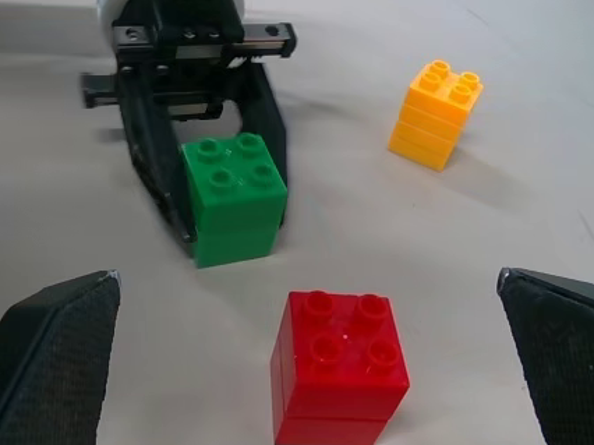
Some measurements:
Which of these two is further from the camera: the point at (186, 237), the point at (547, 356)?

the point at (186, 237)

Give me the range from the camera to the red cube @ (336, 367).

0.145 m

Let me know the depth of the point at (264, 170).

0.197 m

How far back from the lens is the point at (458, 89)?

0.257 m

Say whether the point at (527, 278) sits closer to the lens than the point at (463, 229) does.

yes

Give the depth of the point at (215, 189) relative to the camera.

0.185 m

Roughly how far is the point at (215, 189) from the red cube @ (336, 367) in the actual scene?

0.074 m

